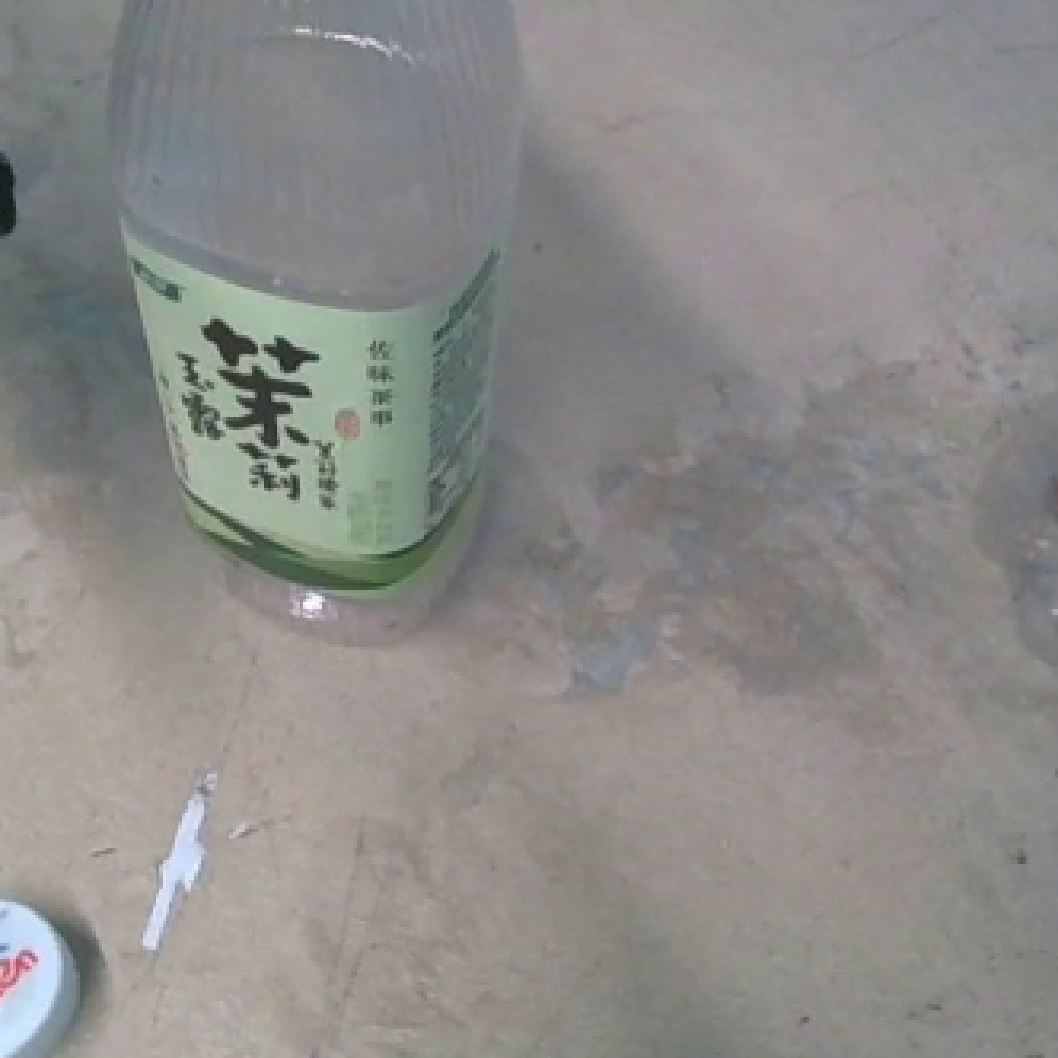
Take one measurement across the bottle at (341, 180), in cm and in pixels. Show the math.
Real size ≈ 6.2 cm
Opposite edges: (116, 180), (514, 180)
Apparent size = 514 - 116 = 398 px
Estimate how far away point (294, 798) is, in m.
0.27
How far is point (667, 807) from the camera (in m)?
0.28
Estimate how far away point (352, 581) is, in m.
0.26
